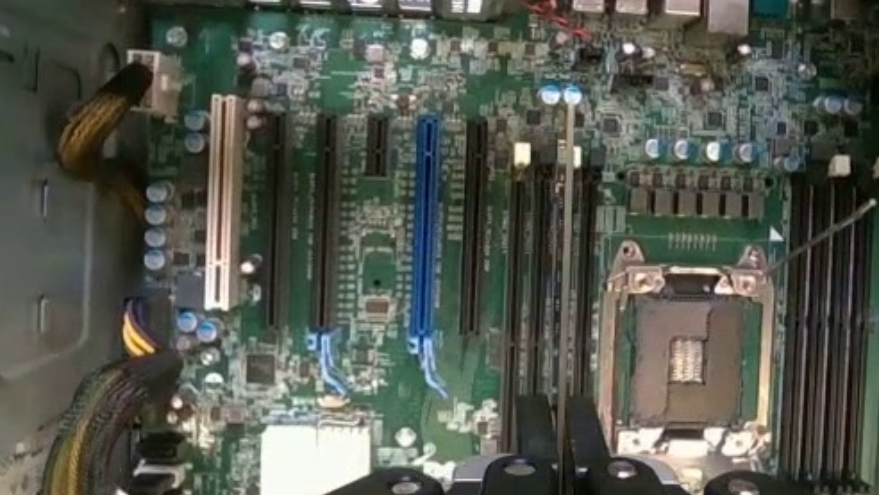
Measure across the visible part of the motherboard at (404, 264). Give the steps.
Actual span ≈ 27.5 cm
Edge pixels: (146, 282), (788, 239)
Span in the image = √((788 − 146)² + (282 − 239)²) = 643 px
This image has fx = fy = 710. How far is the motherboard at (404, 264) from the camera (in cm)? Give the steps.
Distance = focal length × actual span ÷ span in the image = 710 × 27.5 ÷ 643 = 30.4 cm
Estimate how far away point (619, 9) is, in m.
0.287
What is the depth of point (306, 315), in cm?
29.6
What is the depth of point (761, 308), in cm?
31.0
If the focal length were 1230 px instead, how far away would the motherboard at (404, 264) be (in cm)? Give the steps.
Distance = focal length × actual span ÷ span in the image = 1230 × 27.5 ÷ 643 = 52.6 cm
